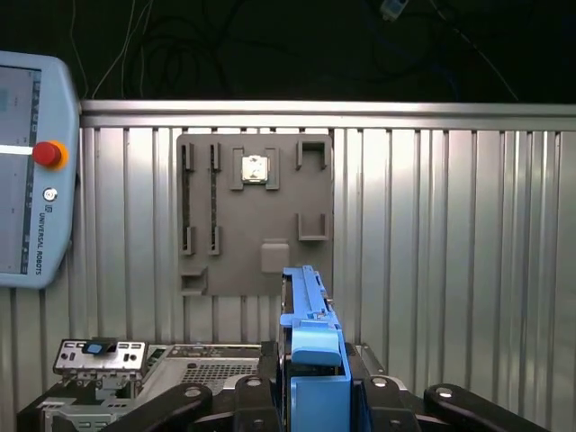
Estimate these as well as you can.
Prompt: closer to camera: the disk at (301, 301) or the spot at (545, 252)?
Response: Of the disk at (301, 301) and the spot at (545, 252), the lower depth value goes to the disk at (301, 301).

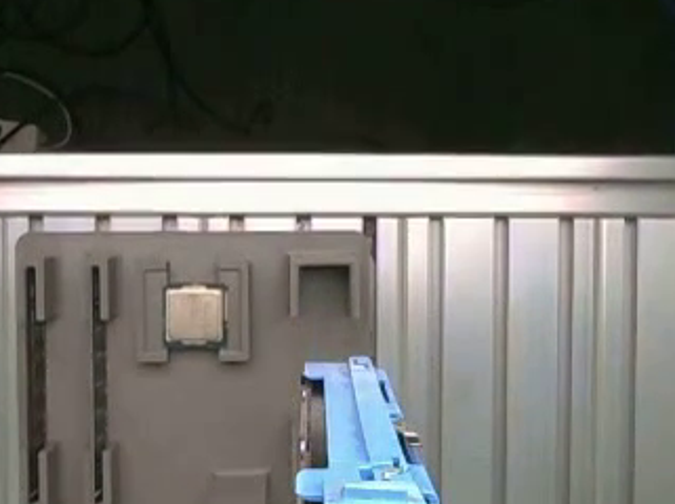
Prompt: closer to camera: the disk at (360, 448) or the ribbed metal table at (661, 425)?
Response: Of the disk at (360, 448) and the ribbed metal table at (661, 425), the lower depth value goes to the disk.

